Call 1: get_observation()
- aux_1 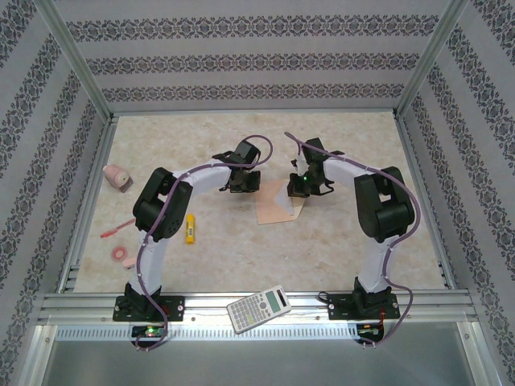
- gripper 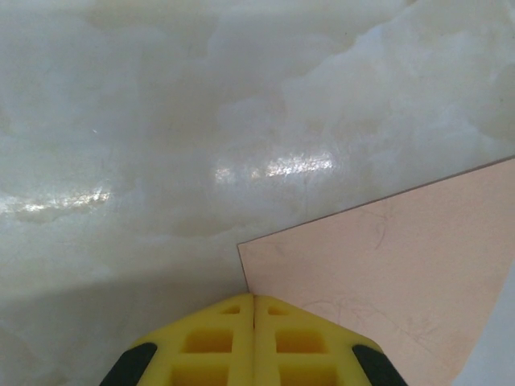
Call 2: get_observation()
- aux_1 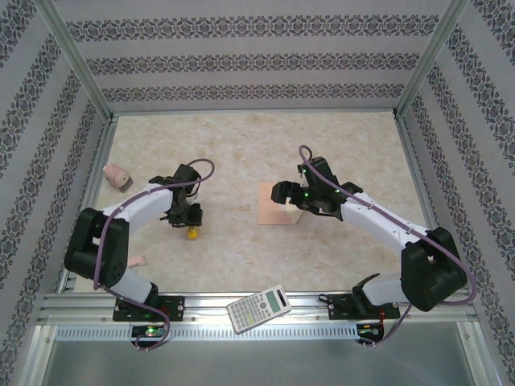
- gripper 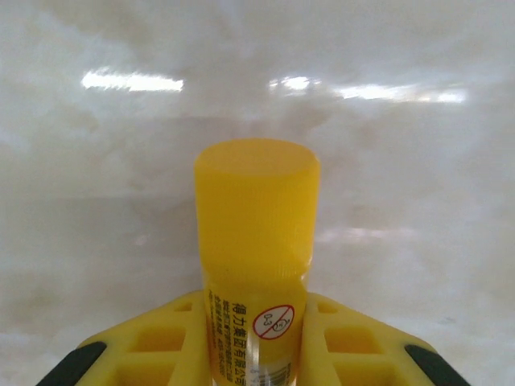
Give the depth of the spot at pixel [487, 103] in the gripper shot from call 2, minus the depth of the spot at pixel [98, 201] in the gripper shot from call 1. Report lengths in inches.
0.9
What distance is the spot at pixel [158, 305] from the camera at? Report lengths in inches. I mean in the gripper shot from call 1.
3.4
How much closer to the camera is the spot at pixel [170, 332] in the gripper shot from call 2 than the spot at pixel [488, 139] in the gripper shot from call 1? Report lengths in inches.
1.5
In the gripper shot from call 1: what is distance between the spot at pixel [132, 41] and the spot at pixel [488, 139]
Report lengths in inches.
4.7
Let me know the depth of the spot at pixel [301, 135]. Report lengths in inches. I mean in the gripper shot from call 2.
3.9
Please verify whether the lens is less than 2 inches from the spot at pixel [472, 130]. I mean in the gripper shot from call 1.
no
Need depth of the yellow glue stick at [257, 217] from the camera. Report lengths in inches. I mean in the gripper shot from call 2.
2.2
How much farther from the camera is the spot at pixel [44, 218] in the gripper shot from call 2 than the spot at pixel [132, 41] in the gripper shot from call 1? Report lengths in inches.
1.0
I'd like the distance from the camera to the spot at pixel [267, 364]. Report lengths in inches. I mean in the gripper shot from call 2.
2.8
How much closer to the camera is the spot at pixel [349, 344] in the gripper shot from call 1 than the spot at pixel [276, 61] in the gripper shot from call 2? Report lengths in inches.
1.0
